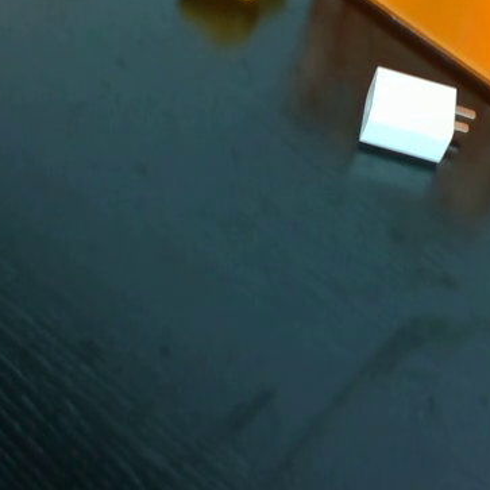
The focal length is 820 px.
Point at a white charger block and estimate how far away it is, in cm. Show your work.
Pixel: (409, 111)
Endpoints: (366, 103), (454, 127)
Size in the image = √((454 − 366)² + (127 − 103)²) = 91 px
True size ≈ 5.5 cm
Depth = focal length × true size ÷ size in the image = 820 × 5.5 ÷ 91 = 49.6 cm
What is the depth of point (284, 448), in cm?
37.6
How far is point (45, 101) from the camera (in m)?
0.46
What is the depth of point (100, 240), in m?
0.41
